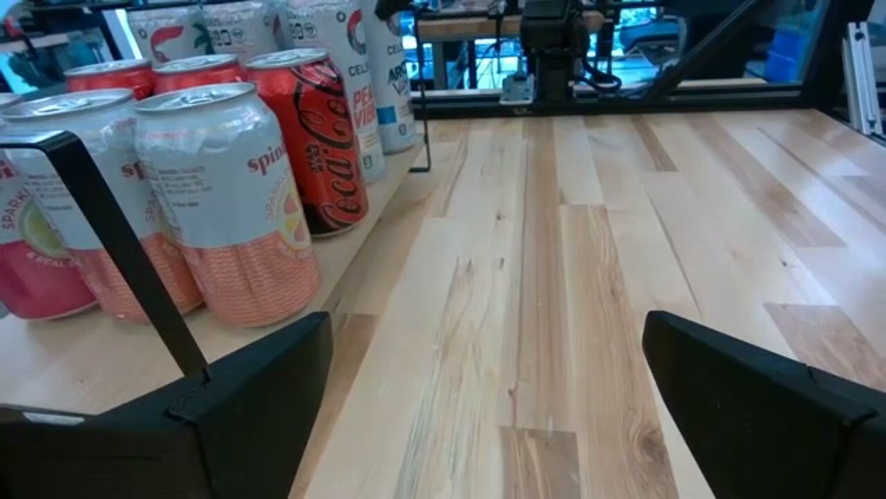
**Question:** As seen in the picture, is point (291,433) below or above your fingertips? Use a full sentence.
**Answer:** In the picture, point (291,433) is below the fingertips.

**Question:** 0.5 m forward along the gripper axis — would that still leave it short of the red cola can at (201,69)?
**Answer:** Nope.

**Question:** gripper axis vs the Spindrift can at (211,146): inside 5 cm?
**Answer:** Nope.

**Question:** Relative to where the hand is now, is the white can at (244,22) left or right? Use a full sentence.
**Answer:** To reach the white can at (244,22), the hand has to go left.

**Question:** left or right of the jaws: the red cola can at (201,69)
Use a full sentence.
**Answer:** To reach the red cola can at (201,69), the hand has to go left.

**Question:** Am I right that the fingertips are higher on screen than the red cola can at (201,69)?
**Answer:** Nope.

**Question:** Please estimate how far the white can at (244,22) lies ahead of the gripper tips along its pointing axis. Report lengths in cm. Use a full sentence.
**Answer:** Along where the gripper points, the separation between its tips and the white can at (244,22) is 29.8 cm.

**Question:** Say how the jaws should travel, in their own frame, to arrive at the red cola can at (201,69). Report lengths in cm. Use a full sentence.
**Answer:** The hand-frame displacement from the fingertips to the red cola can at (201,69) is 16.6 cm left, 7.0 cm up and 20.6 cm forward.

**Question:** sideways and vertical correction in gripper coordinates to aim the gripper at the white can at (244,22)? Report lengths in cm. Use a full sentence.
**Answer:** To line the gripper up with the white can at (244,22) in its own frame, it should move 17.2 cm left and 10.9 cm up.

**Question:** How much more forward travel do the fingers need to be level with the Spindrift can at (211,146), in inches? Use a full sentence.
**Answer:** The approach depth from the fingertips to the Spindrift can at (211,146) is about 4.4 in.

